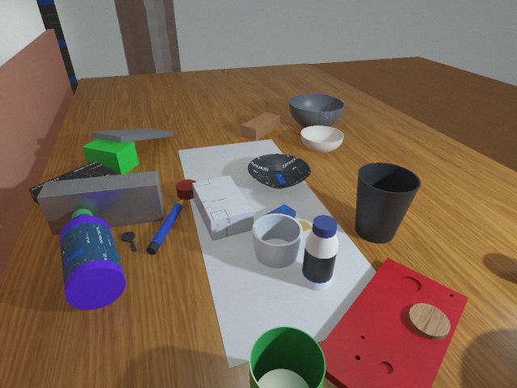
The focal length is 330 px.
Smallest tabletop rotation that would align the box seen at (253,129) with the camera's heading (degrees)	34
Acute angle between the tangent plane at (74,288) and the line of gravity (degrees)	0
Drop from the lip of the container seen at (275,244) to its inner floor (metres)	0.046
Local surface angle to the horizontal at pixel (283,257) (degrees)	85
